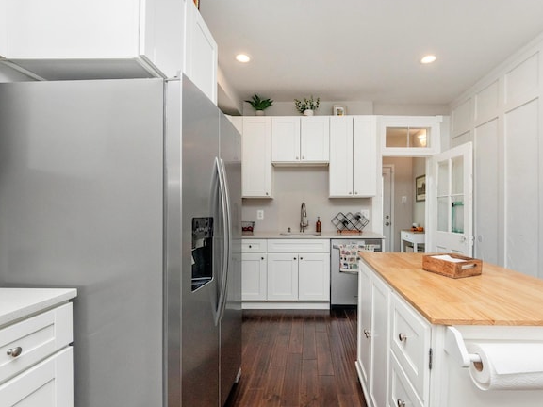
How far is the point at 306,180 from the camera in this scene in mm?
4108

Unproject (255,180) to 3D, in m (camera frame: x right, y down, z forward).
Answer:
(-0.21, -0.29, 3.78)

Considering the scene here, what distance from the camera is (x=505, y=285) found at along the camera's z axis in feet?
3.98

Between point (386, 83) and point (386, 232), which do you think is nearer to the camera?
point (386, 83)

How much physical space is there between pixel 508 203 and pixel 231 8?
3236mm

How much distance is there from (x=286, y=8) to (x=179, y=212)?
197cm

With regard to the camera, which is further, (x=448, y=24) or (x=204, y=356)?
(x=448, y=24)

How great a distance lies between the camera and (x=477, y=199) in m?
3.59

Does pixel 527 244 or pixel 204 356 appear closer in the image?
pixel 204 356

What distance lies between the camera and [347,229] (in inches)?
158

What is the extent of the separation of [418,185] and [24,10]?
5.94 meters

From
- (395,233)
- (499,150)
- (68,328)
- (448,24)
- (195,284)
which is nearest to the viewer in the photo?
(68,328)

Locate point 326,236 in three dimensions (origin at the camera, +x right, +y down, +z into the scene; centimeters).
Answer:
(68, 40, 357)

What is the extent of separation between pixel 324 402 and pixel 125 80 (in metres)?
2.01

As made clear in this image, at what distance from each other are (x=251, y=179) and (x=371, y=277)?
7.77 ft

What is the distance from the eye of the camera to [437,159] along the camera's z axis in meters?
3.81

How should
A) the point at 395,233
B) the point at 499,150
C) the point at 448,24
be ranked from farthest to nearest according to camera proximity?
the point at 395,233, the point at 499,150, the point at 448,24

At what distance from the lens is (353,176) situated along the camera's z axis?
3720 millimetres

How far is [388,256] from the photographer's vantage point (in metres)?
1.97

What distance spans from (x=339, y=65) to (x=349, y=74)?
0.27m

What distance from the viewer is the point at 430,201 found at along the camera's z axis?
3.95 m

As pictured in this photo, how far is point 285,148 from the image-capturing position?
3752 millimetres

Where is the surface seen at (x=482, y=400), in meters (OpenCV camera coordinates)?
(0.64, 0.60, 0.86)
